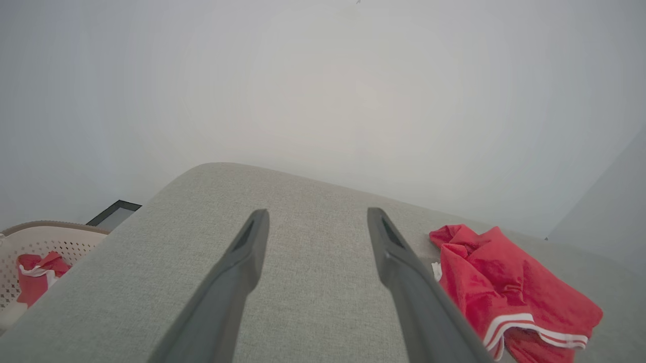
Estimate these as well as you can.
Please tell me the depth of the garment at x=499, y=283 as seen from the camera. The depth is 26.5 centimetres.
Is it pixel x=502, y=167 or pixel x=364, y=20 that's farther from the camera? Pixel x=502, y=167 lies farther out.
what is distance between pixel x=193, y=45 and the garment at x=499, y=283 I'd say 65.4 centimetres.
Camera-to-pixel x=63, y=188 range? Around 58.7 centimetres.
